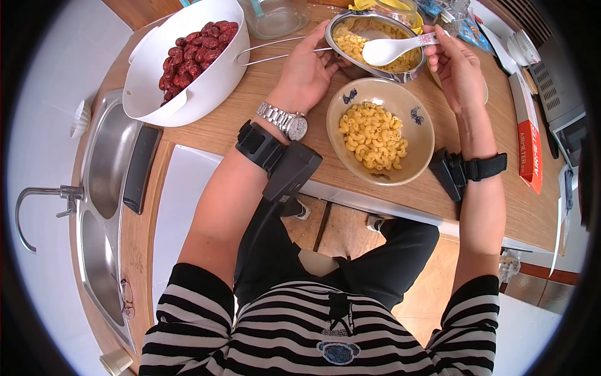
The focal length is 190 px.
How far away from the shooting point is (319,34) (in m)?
0.179

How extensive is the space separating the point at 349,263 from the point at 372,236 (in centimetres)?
51.8

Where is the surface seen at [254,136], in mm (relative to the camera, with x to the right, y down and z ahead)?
(-48, -48, 197)

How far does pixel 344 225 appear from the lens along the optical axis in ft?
3.136

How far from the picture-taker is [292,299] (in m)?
0.221

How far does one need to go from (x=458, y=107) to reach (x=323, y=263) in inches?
20.27

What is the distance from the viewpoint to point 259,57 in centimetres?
27.5

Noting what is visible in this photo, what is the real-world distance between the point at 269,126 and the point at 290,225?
0.836 metres

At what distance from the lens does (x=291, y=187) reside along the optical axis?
0.201 metres

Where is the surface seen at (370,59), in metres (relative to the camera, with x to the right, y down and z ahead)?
(0.104, -0.181, 0.229)

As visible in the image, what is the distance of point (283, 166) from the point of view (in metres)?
0.197

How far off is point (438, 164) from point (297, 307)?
0.825 ft

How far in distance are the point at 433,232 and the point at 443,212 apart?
13.11 inches

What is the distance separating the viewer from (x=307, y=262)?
1.720 feet

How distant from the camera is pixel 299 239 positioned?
971 millimetres

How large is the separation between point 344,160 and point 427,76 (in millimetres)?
237

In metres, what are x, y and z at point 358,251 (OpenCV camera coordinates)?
(0.304, 0.359, 0.929)

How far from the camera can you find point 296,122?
20.6cm
